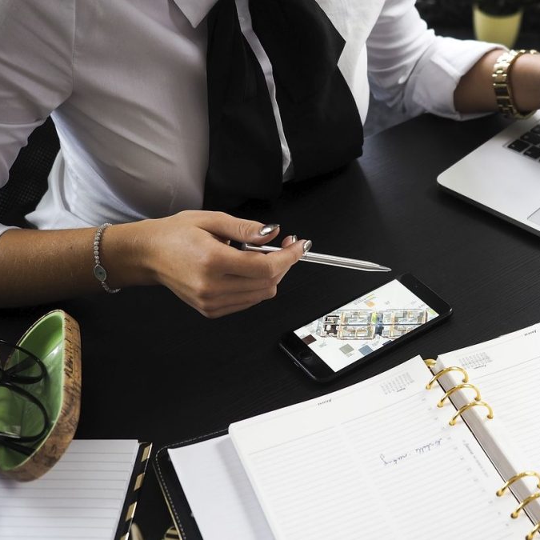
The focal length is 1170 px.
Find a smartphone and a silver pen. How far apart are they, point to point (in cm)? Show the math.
Smartphone: pixel (364, 327), depth ≈ 89.3 cm
Silver pen: pixel (317, 258), depth ≈ 90.3 cm
Difference in the image plane ≈ 6.5 cm
Depth difference = 90.3 - 89.3 = 1.0 cm
Straight-line distance = √(difference in the image plane² + depth difference²) = √(6.5² + 1.0²) = 6.6 cm
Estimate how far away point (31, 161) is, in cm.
112.1
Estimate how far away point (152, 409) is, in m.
0.840
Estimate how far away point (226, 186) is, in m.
0.986
